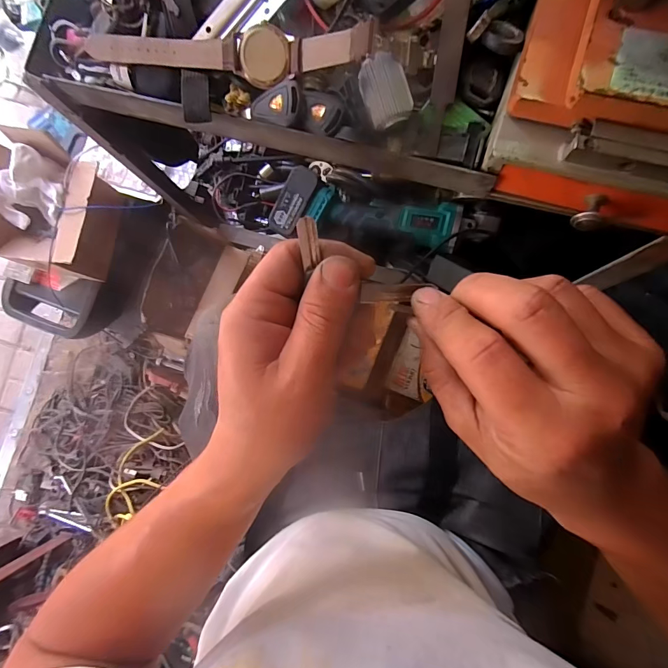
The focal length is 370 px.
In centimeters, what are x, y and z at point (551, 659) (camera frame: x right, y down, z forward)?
(12.4, 18.6, 21.0)

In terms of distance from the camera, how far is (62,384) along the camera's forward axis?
0.837m

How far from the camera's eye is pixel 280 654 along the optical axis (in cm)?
20.8

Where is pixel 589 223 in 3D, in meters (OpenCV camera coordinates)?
(0.173, -0.075, 0.252)

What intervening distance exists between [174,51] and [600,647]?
1.073 metres

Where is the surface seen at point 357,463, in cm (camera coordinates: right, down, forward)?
(2.7, 15.1, 43.0)

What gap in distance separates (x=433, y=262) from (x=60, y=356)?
862mm

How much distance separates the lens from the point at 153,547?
0.213 meters

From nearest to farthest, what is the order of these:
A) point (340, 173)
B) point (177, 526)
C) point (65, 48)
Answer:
point (177, 526) → point (65, 48) → point (340, 173)

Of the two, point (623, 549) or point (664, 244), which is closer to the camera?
point (623, 549)

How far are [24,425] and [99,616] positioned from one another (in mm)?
837

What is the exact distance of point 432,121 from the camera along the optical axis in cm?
26.9

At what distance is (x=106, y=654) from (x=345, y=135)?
39.0 cm

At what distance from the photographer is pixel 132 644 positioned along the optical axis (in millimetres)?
246

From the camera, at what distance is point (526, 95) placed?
228mm

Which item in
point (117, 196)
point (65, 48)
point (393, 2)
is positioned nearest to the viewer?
point (393, 2)

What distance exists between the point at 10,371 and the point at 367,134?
55.72 inches

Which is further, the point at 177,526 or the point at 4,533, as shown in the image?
the point at 4,533

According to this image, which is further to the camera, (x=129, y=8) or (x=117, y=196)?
(x=117, y=196)

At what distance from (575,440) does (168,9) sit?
1.223 ft

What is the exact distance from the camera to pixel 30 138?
0.479 m

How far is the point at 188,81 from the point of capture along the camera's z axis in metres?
0.267

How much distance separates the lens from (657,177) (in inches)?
9.07
